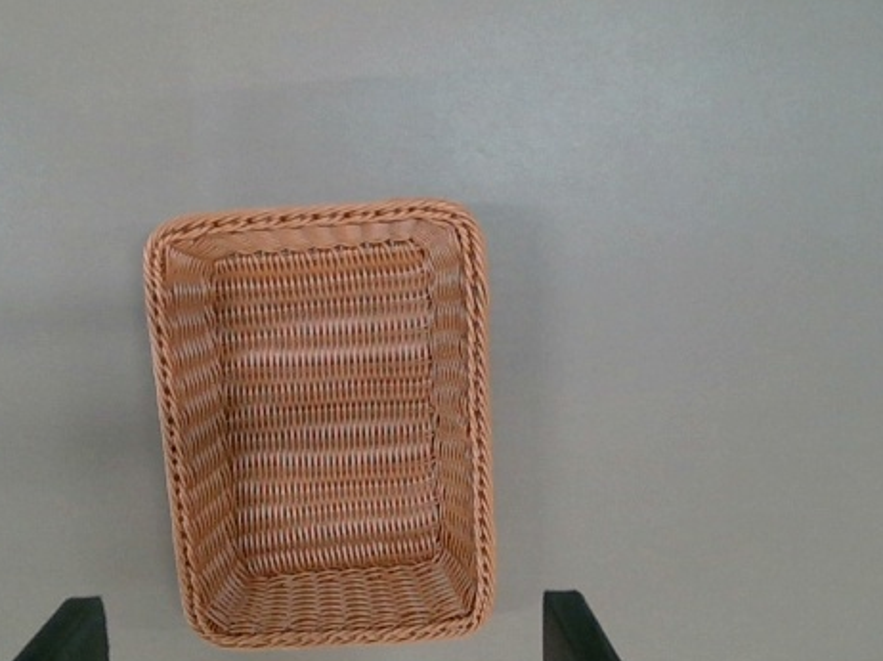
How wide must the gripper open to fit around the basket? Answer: 24.0 cm
